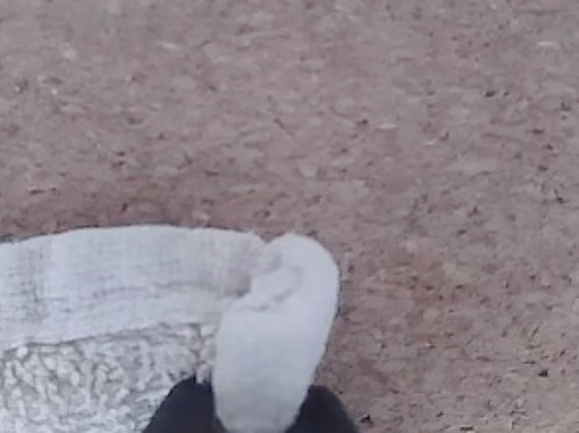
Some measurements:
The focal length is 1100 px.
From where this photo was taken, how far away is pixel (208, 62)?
10.2 cm from the camera.
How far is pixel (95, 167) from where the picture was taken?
Roughly 10.3 cm.
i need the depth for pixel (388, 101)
10.2 cm, roughly.
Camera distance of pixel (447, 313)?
Approximately 10.5 cm.
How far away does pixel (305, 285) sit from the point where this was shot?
Roughly 10.1 cm from the viewpoint.
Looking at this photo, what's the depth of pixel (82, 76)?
Maybe 10.2 cm.
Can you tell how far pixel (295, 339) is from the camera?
Estimated at 9.9 cm.
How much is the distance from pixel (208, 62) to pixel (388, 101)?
I'd say 1.7 cm.
